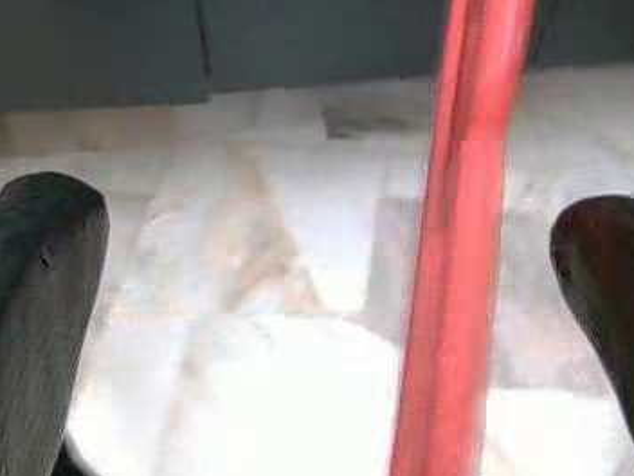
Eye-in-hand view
How far would I have to move to get from the surface at x=600, y=130 to the surface at x=42, y=150 in a straight line? Tell me briefly.
Answer: approx 81.7 cm
How far would I have to move to get from the surface at x=323, y=231 to the surface at x=240, y=145 in a straight line? Tell me briefly.
Answer: approx 18.7 cm
How far would I have to move to get from the surface at x=6, y=255 to the surface at x=321, y=197 in a straight line? Tell me briefly.
Answer: approx 93.0 cm
The surface at x=240, y=145 or the surface at x=6, y=255: which one is farther away from the camera? Tell me briefly.
Answer: The surface at x=240, y=145 is farther.
Depth of the surface at x=42, y=150 from the viewer? Tell me briefly.
Answer: Around 102.9 cm.
Give me the range from the camera to the surface at x=321, y=197. Tell me briefly.
Answer: About 99.8 cm.
